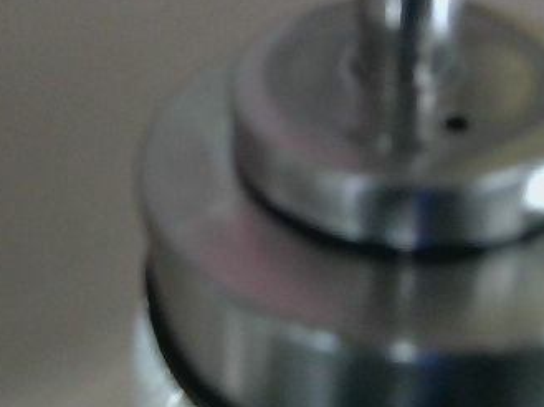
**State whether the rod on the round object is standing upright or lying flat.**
Standing upright

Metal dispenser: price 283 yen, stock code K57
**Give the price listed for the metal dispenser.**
283 yen

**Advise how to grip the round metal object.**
Grip it gently around its round side, since smooth metal can be slippery, and avoid pulling on the thin rod.

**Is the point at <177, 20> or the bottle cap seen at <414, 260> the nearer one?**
bottle cap seen at <414, 260>

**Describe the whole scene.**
A blurry close-up shows a shiny, silver-coloured round metal object made of two stacked tiers, with a metal rod rising from the top. A small dark hole sits near the rod, and something pale shows beneath the lower tier. The background is a plain brownish-grey surface.

